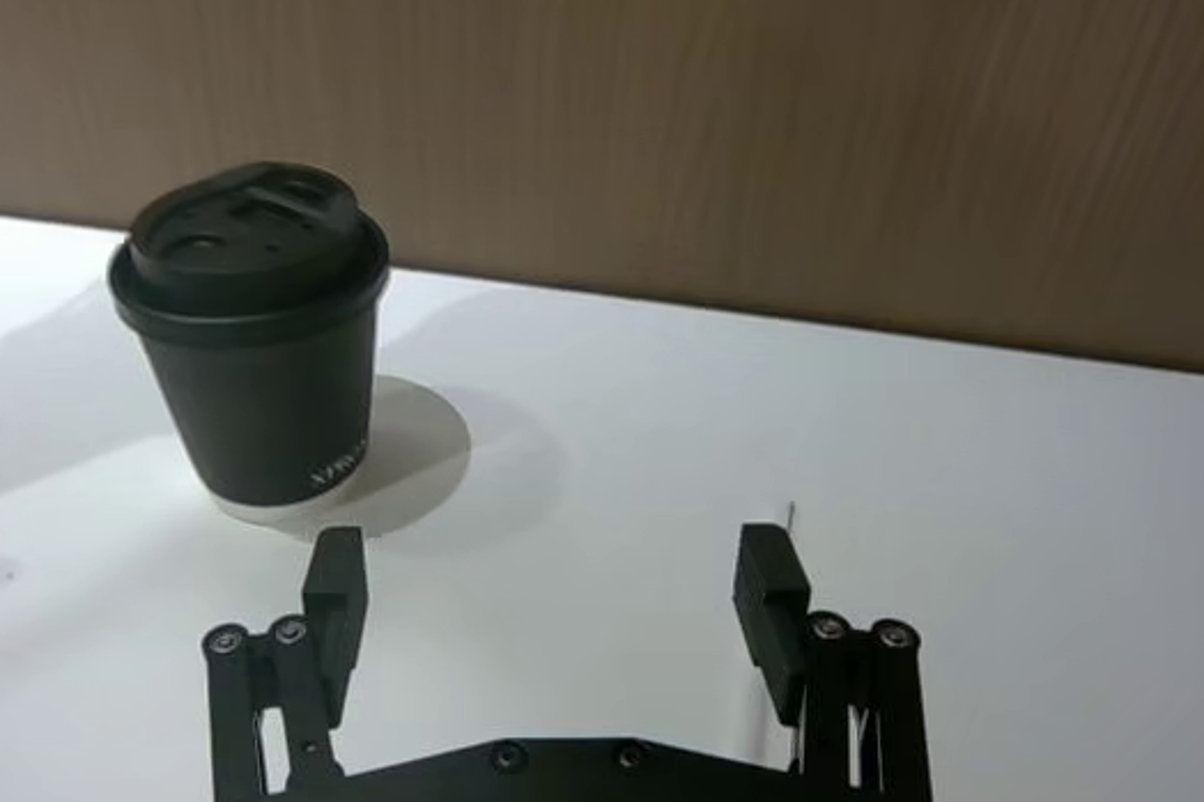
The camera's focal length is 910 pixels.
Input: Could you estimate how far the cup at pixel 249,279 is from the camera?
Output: 25.9cm
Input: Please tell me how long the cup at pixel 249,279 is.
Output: 11.2cm
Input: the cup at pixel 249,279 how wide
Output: 8.0cm
